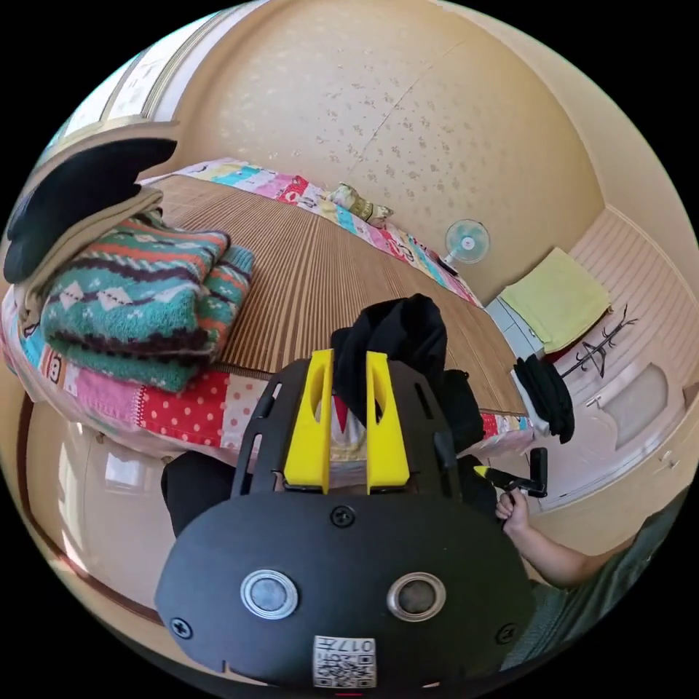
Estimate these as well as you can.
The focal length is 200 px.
Prompt: From where the camera stands, is point [294, 259] or point [420, 259] closer?
A: point [294, 259] B: point [420, 259]
Response: A

Prompt: Ranking point [228, 369] and point [360, 204] by distance from the camera, which comes out farther?
A: point [360, 204] B: point [228, 369]
Response: A

Prompt: Calculate the distance from point [420, 259] to point [511, 359].
A: 1.7 m B: 1.0 m
Response: B

Prompt: Determine whether point [352, 269] or point [366, 211] is closer to the camera.
A: point [352, 269] B: point [366, 211]
Response: A

Prompt: distance from camera to point [511, 359]?
A: 5.5 m B: 2.6 m C: 1.2 m
Response: C

Prompt: Say how far point [366, 211] is from point [294, 259].
A: 1.2 m B: 0.7 m
Response: A

